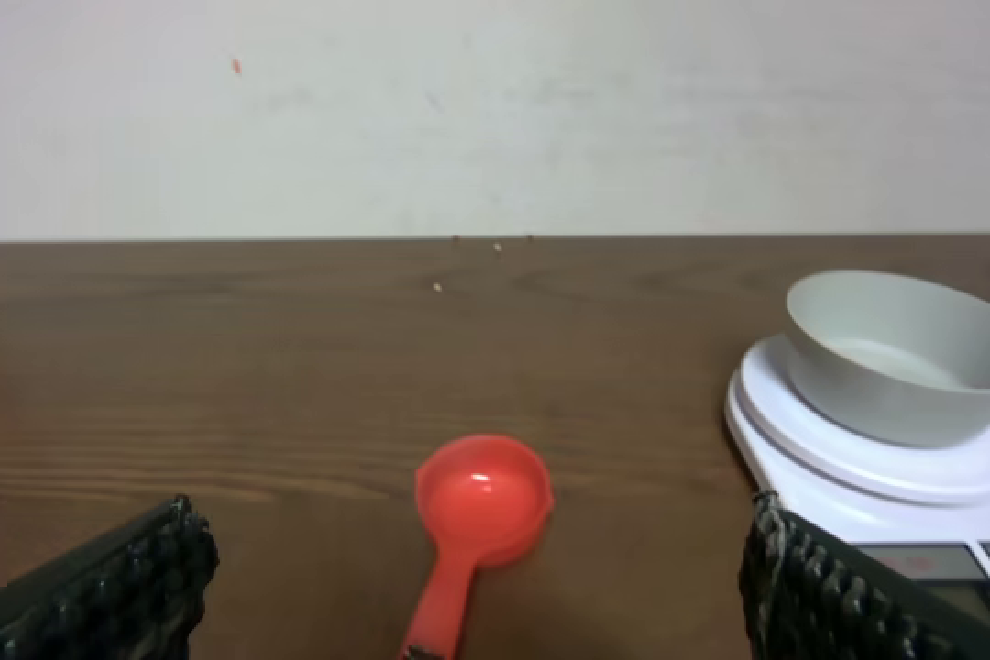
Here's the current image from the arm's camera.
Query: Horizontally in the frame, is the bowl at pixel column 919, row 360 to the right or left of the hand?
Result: right
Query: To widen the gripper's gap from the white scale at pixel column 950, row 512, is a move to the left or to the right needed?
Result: left
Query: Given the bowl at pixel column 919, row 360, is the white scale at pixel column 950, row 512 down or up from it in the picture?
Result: down
